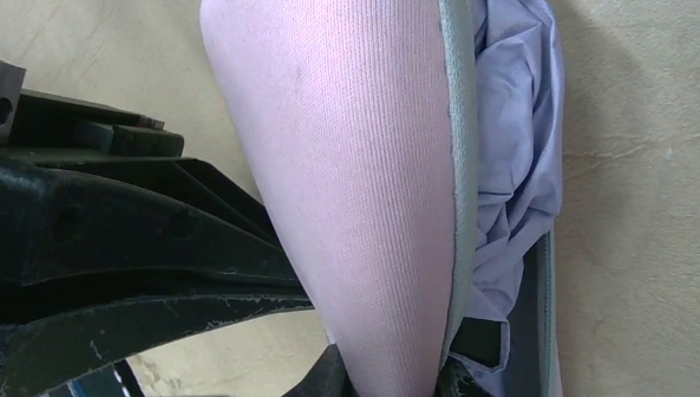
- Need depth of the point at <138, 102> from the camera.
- It's about 0.287 m away.
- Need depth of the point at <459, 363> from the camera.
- It's about 0.119 m away.
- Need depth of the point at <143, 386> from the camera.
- It's about 0.341 m away.
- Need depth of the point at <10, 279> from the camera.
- It's about 0.104 m away.
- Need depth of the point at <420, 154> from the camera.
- It's about 0.096 m away.
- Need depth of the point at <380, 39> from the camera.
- It's about 0.095 m away.
